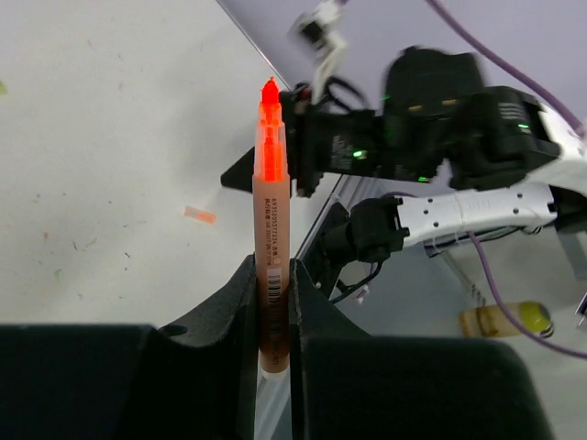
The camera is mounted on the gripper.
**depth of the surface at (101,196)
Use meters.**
0.398 m.

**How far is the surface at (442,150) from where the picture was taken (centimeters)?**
Estimated at 28.7 cm.

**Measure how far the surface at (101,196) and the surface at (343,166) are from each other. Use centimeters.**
Straight line: 27.1 cm.

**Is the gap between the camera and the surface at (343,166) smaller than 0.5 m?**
Yes

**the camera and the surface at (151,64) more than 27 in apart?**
No

